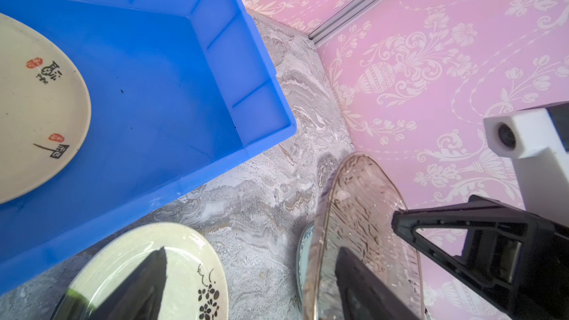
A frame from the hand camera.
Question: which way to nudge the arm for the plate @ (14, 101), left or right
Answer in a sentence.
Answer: Horizontally, the plate @ (14, 101) is offset from the gripper to the left.

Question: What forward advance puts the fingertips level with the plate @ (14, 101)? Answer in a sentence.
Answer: The approach depth from the fingertips to the plate @ (14, 101) is about 10.9 centimeters.

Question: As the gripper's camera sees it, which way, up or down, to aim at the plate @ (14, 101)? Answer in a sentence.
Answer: In my own camera frame, to point at the plate @ (14, 101) I have to go up.

